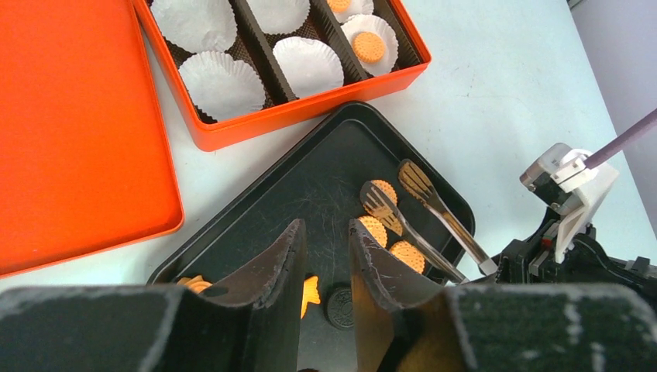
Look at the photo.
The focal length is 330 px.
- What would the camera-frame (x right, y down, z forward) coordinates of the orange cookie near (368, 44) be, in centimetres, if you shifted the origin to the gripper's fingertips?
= (5.6, -22.1, 32.4)
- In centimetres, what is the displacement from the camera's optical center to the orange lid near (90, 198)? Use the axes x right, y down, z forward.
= (-22.6, 1.0, 31.0)
